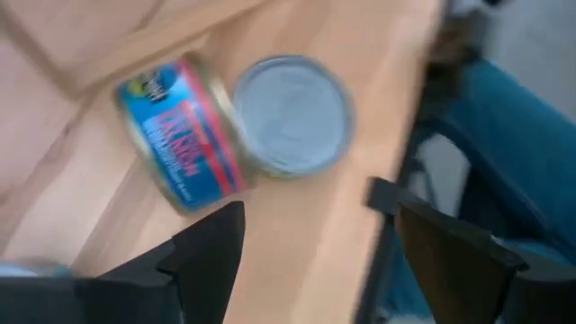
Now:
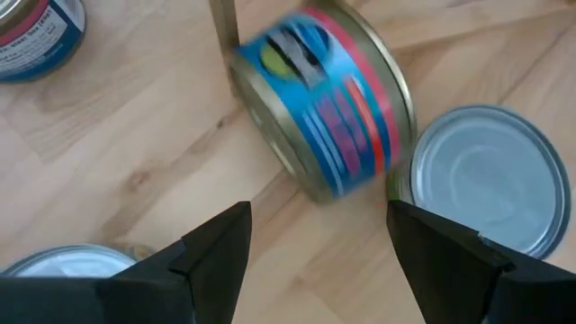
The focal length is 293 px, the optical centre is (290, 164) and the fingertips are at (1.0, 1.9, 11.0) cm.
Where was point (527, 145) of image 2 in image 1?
[311, 75]
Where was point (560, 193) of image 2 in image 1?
[339, 102]
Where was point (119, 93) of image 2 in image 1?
out of view
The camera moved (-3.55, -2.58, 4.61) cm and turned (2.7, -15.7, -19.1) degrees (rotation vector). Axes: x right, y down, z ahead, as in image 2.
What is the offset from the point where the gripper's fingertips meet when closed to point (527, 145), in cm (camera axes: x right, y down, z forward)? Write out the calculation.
Match in image 1: (311, 75)
Lens distortion: small
Corrected for the turn = (311, 75) rotated by (-2.7, 15.7, 19.1) degrees = (421, 110)
Parallax in x = 421 - 527 = -106 px
Pixels from centre = 421 - 290 = 131 px
Depth = (focal length * move right - pixels from centre * move ahead) / parallax = (293 * (-3.55) - 131 * 4.61) / (-106) = (-1040.15 - 603.91) / (-106) = -1644.06 / (-106) = 15.5 cm
Right of the camera ≈ 12.8 cm
Down from the camera ≈ -1.0 cm
From the fingertips = (right, down, depth) - fingertips = (12.8, -1.0, 15.5) - (1.0, 1.9, 11.0) = (11.8, -2.9, 4.5) cm
Between the fingers? no
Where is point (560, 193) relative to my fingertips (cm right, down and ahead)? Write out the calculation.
Match in image 1: (339, 102)
Lens distortion: small
Corrected for the turn = (339, 102) rotated by (-2.7, 15.7, 19.1) degrees = (443, 146)
Parallax in x = 443 - 560 = -117 px
Pixels from centre = 443 - 290 = 153 px
Depth = (focal length * move right - pixels from centre * move ahead) / parallax = (293 * (-3.55) - 153 * 4.61) / (-117) = (-1040.15 - 705.33) / (-117) = -1745.48 / (-117) = 14.9 cm
Right of the camera ≈ 13.9 cm
Down from the camera ≈ 1.5 cm
From the fingertips = (right, down, depth) - fingertips = (13.9, 1.5, 14.9) - (1.0, 1.9, 11.0) = (12.9, -0.4, 3.9) cm
Between the fingers? no
